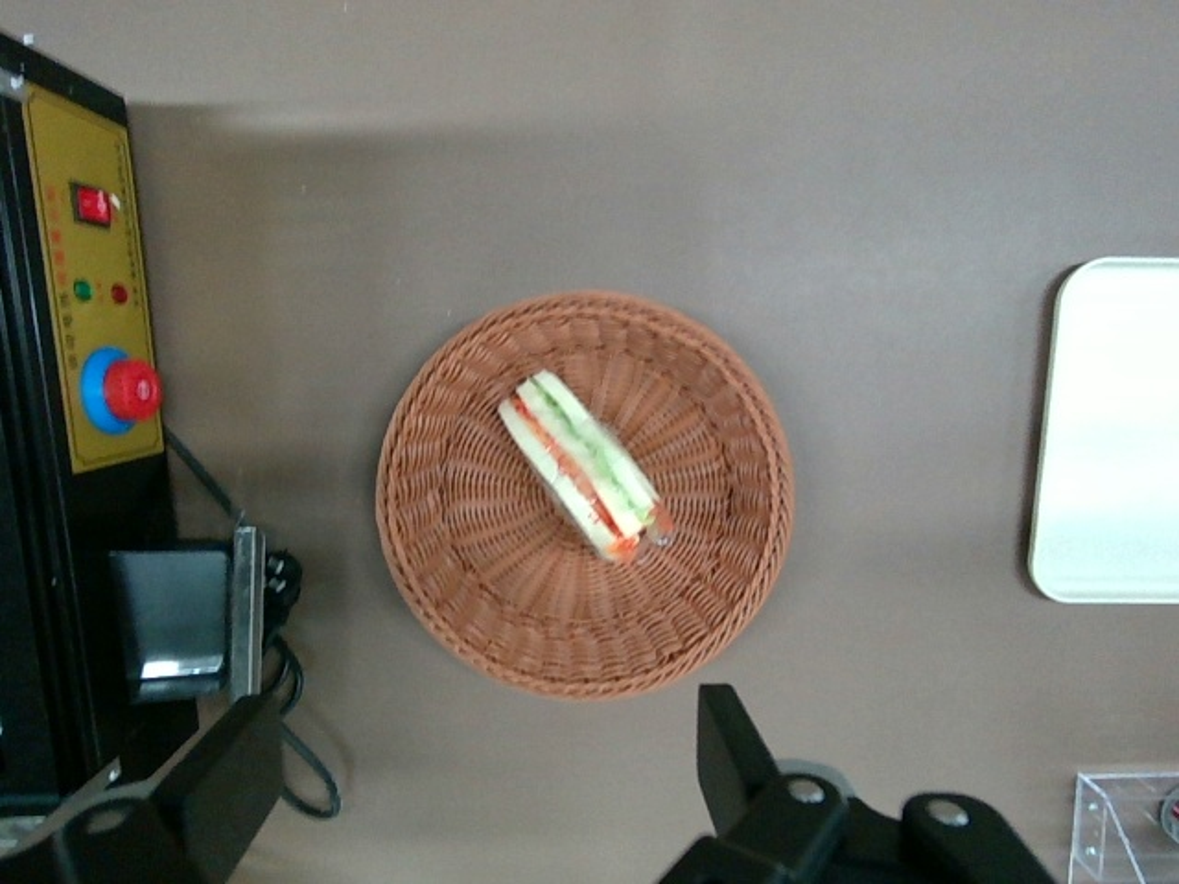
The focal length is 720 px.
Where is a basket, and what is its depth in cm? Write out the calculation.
Location: (492, 569)
Edges: (376, 494), (793, 494)
Span in the image = 793 − 376 = 417 px
Real span ≈ 29.3 cm
Distance from the camera = focal length × real span / span in the image = 720 × 29.3 / 417 = 50.6 cm
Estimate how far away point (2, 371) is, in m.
0.40
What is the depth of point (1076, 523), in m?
0.56
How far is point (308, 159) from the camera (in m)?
0.52
